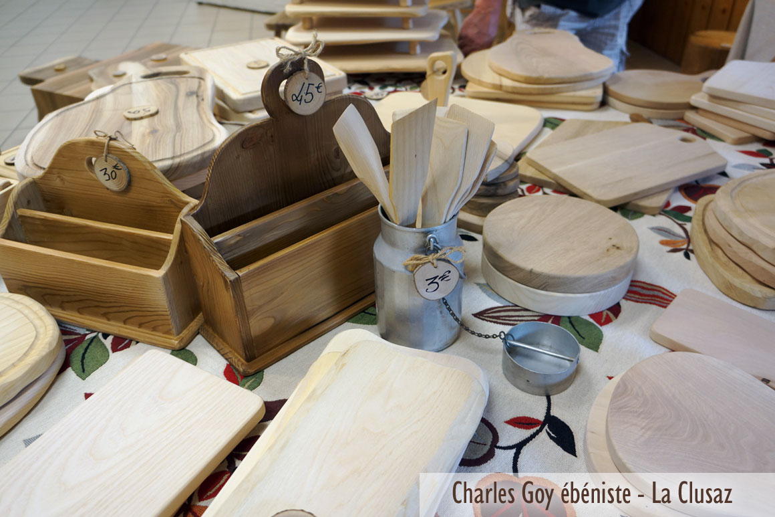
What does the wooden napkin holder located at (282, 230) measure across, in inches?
9.2 inches
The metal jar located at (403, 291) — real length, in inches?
6.8 inches
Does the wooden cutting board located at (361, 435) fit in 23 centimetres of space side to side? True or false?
True
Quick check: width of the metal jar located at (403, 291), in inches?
3.9 inches
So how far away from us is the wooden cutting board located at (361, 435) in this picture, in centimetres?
71.0 centimetres
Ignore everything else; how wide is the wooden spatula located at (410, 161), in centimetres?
4.1 centimetres
